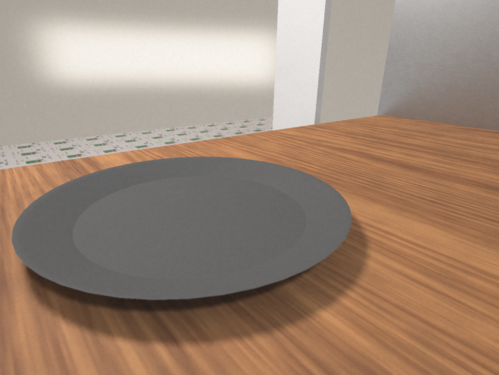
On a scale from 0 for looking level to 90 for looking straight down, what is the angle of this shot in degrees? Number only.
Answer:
21
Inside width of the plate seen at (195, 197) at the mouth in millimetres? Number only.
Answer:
264
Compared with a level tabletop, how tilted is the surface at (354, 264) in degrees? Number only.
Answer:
0
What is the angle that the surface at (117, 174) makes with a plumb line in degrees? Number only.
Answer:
67
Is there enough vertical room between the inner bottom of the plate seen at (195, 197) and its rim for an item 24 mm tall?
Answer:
No
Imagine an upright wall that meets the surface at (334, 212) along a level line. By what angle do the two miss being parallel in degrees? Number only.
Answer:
68
